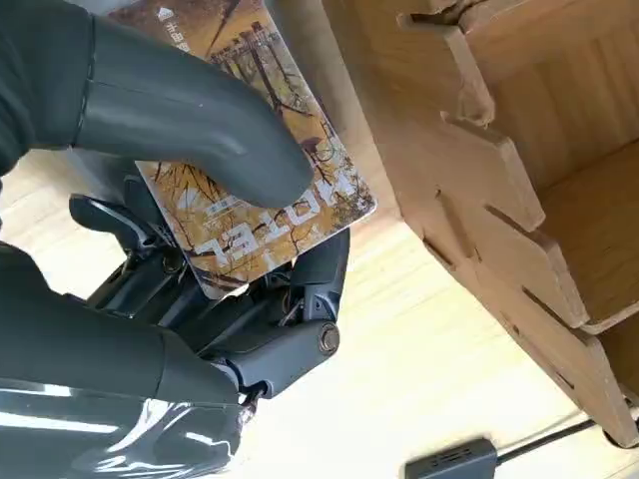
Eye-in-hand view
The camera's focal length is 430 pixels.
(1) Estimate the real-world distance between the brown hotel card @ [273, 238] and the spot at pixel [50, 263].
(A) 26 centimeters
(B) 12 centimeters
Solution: (B)
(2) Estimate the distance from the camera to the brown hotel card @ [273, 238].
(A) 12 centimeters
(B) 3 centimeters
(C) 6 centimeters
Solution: (A)
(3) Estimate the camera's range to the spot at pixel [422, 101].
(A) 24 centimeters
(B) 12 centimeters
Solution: (B)
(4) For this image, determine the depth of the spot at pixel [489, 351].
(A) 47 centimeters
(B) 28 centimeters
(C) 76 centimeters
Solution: (B)
